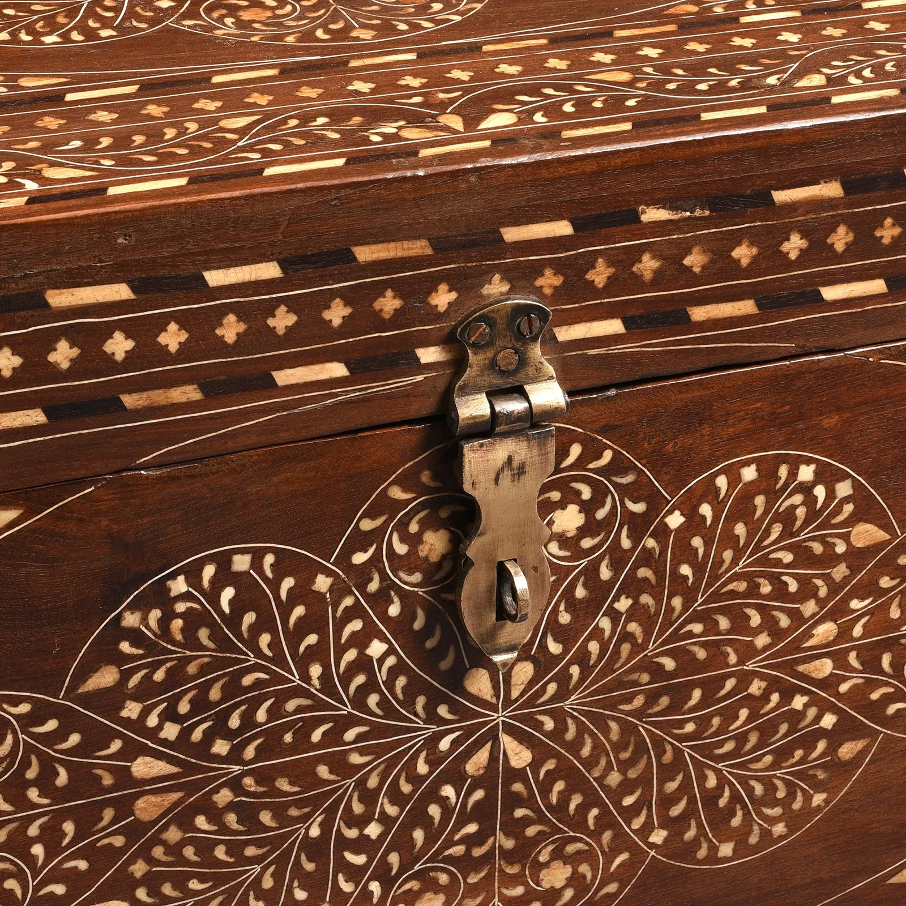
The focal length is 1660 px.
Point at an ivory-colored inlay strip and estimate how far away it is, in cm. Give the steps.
Pixel: (87, 294)
Opposite edges: (45, 298), (131, 291)
Size in pixels = sqrt((131 - 45)**2 + (298 - 291)**2) = 86 px
Actual size ~ 2.4 cm
Depth = focal length * actual size / size in pixels = 1660 * 2.4 / 86 = 46.3 cm
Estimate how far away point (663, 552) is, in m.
0.544
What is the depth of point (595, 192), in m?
0.485
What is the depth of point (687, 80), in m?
0.530
